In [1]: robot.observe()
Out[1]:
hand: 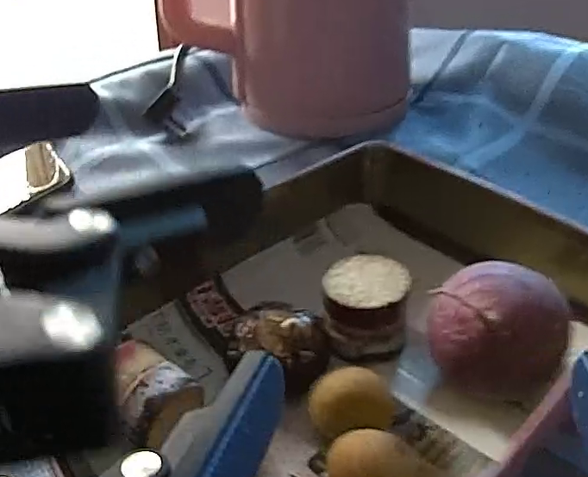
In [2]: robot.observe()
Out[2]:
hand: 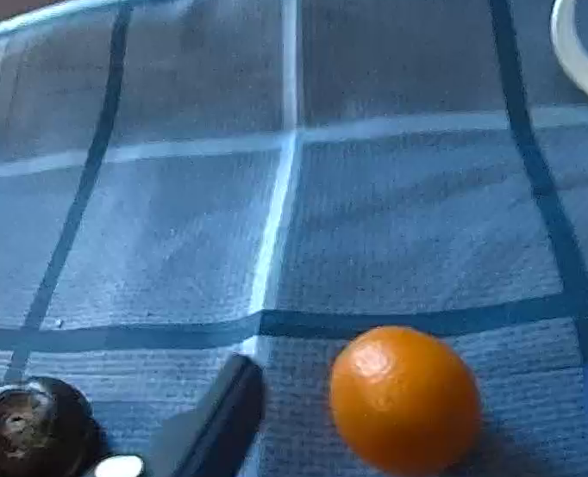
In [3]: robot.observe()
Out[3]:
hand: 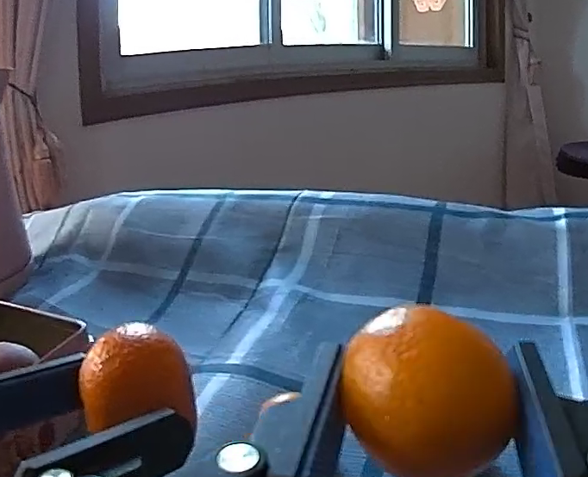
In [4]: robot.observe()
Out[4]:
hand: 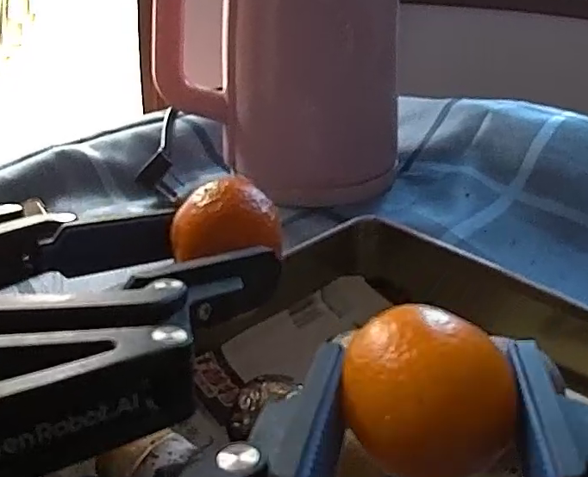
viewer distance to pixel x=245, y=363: 24 cm
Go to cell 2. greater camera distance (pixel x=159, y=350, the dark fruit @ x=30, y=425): Pixel x=159, y=350
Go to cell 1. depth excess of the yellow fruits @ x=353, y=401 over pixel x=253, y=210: 5 cm
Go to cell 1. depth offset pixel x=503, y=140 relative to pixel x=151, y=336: 12 cm
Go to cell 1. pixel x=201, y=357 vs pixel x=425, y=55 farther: Pixel x=425, y=55
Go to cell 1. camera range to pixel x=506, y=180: 30 cm
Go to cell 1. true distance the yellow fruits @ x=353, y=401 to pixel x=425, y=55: 37 cm
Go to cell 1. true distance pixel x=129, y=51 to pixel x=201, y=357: 108 cm
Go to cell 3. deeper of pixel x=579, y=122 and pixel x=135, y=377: Pixel x=579, y=122
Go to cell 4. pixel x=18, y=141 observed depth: 138 cm
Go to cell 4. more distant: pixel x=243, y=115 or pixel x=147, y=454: Pixel x=243, y=115
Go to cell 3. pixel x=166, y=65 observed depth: 137 cm
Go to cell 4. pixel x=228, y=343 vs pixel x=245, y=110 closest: Pixel x=228, y=343
